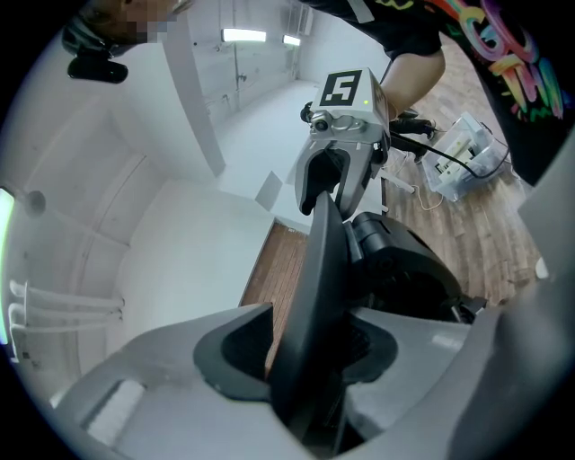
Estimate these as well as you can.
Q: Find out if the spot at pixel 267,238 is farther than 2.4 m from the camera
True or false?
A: false
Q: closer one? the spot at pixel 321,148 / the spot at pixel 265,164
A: the spot at pixel 321,148
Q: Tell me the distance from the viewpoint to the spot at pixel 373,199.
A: approx. 1.7 m
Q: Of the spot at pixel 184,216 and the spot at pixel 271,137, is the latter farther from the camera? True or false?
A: true
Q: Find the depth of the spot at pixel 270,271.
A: approx. 1.3 m
